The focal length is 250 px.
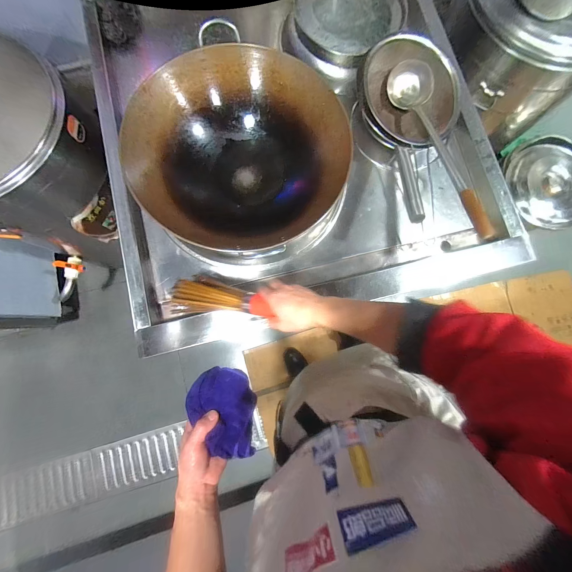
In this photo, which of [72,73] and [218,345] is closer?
[72,73]

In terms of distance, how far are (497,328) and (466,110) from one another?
733 mm

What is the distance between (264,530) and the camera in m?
0.24

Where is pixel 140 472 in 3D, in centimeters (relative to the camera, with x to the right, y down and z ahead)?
(-73.6, 94.7, 128.0)

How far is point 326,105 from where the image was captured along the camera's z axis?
0.60m

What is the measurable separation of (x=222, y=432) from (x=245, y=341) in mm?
1006

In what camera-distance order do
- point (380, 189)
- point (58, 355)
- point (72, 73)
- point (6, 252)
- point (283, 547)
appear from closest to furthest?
point (283, 547) → point (380, 189) → point (72, 73) → point (6, 252) → point (58, 355)

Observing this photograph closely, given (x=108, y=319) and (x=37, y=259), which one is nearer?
(x=37, y=259)

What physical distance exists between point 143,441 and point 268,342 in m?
0.82

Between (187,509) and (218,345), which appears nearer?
(187,509)

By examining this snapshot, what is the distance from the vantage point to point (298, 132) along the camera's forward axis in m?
0.65

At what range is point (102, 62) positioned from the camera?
2.365 feet

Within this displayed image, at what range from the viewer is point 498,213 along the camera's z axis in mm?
676

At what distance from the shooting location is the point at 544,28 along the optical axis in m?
0.74

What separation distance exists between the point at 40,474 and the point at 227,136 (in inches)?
69.74

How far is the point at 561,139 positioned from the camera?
1.10 metres

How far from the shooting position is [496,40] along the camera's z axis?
0.80 m

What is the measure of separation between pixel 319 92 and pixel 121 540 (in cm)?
203.6

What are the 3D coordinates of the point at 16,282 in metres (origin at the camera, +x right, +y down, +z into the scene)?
(-1.185, -0.013, 1.119)

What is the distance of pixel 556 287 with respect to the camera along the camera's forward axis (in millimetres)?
1560

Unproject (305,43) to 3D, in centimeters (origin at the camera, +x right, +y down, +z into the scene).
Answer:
(5.8, -70.9, 74.1)

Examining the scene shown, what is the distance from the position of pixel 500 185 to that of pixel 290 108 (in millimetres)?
594

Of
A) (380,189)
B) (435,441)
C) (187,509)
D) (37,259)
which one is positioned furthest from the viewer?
(37,259)
